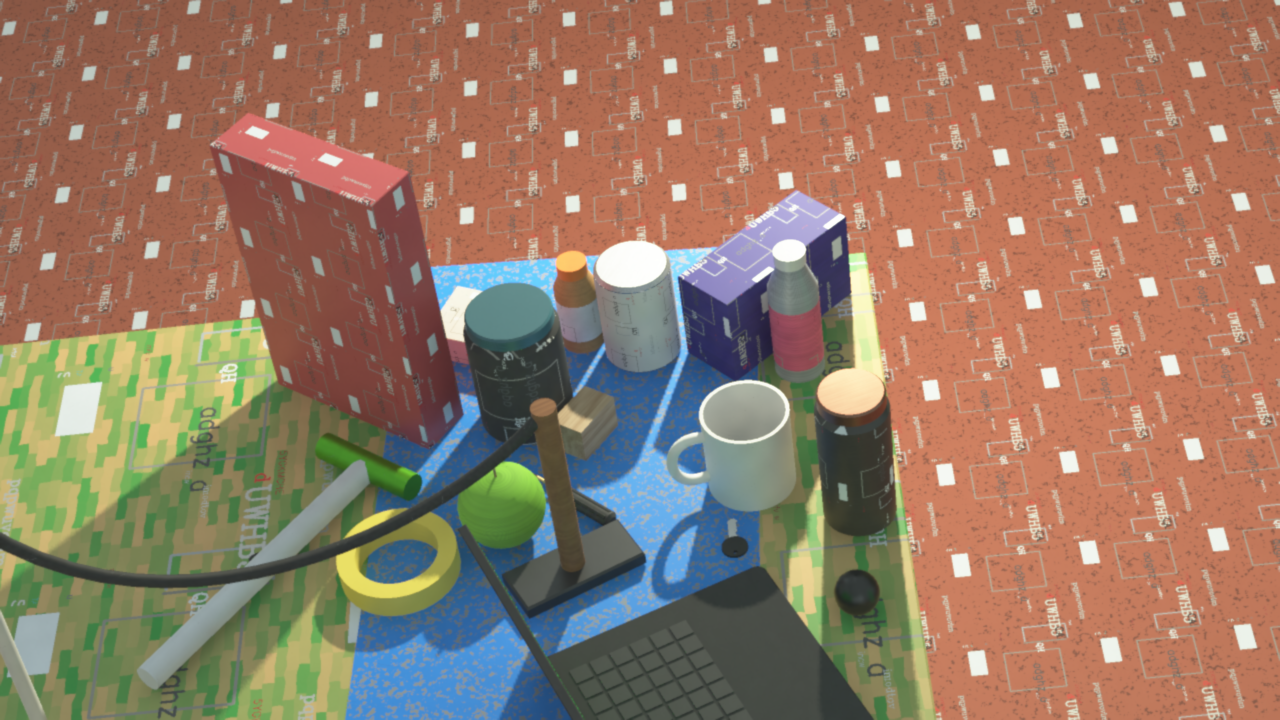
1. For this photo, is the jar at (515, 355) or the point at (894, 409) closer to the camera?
the jar at (515, 355)
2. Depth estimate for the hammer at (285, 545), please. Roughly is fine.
2.3 metres
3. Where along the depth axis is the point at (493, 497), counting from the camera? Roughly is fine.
2.2 metres
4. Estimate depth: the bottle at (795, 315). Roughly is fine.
2.3 metres
